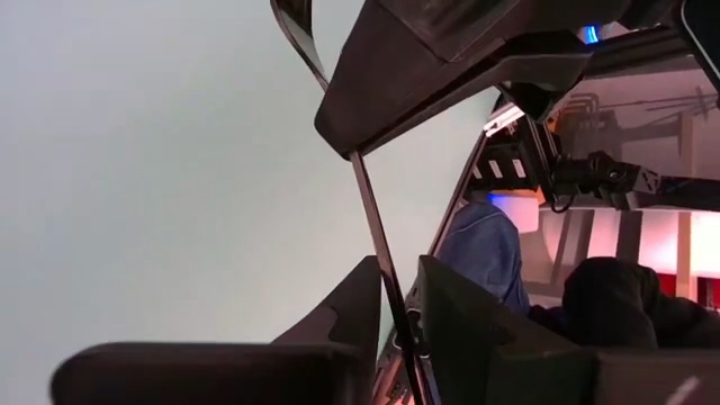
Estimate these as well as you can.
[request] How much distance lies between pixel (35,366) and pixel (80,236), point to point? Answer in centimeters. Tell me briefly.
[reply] Approximately 6.5 centimetres.
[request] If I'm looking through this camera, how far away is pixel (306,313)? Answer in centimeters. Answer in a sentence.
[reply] Pixel (306,313) sits about 29.8 centimetres away.
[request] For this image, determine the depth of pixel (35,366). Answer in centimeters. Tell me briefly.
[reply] About 17.8 centimetres.
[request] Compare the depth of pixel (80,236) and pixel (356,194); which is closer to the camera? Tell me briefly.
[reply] Should be pixel (80,236).
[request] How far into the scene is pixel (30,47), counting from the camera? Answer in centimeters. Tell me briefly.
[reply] 17.6 centimetres, roughly.
